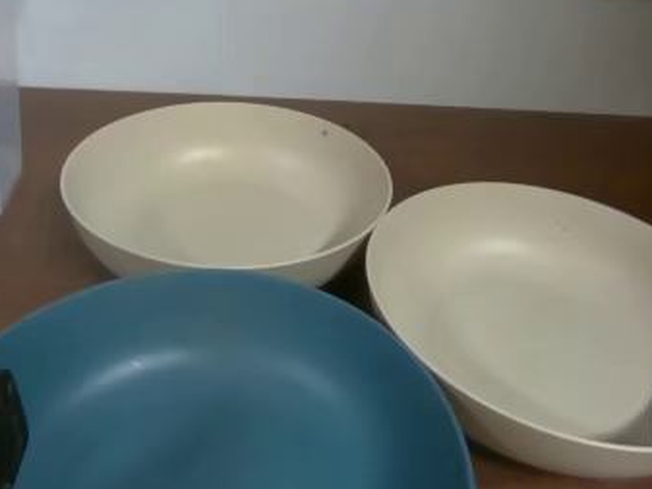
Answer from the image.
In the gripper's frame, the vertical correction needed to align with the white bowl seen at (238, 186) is 130 mm down.
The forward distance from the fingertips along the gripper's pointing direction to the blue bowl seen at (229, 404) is 145 mm.
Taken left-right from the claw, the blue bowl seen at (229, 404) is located 45 mm left.
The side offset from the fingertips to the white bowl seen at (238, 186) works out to 66 mm left.
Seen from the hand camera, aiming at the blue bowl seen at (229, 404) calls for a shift down.
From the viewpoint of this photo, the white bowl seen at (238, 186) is 464 mm away.
